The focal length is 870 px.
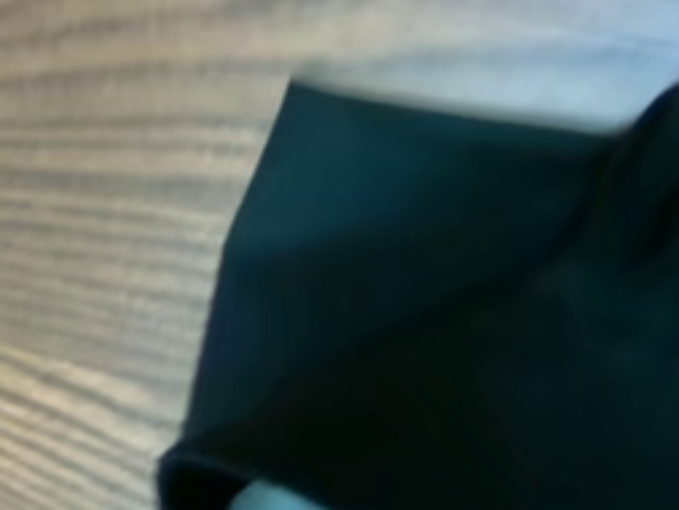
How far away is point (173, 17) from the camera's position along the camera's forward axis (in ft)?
0.80

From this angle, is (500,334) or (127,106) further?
(127,106)

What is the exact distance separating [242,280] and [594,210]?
0.09 m

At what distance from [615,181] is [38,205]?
15.5 centimetres

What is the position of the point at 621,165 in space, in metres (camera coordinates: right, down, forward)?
(0.064, -0.020, 0.217)

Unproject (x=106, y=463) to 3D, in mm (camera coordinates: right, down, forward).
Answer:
(-67, 60, 241)

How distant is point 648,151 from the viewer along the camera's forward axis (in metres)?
0.22

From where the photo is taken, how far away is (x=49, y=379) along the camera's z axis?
24.6cm

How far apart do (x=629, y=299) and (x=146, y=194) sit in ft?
0.42

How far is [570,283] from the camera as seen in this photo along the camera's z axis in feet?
0.72

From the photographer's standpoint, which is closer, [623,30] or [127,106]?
[623,30]

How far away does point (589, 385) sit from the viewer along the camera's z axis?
21.7 centimetres

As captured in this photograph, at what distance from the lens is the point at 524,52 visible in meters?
0.23

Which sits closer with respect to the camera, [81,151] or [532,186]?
[532,186]

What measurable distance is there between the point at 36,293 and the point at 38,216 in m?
0.02

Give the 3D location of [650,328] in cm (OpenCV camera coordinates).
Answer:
(7.1, 1.8, 21.5)

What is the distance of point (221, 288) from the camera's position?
9.33 inches

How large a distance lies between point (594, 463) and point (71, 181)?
159 mm

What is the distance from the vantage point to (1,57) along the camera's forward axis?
0.25 meters

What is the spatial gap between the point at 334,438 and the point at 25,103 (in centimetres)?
13.4

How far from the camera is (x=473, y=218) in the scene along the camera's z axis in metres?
0.23
